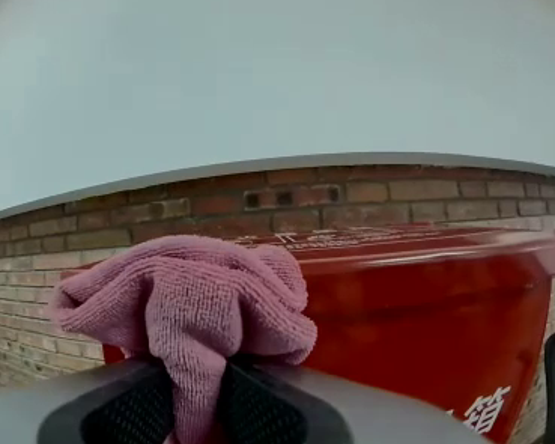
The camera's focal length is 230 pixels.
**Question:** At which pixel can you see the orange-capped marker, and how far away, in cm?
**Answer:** Not in this picture.

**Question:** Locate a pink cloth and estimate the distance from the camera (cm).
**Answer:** <184, 295>, 6.8cm

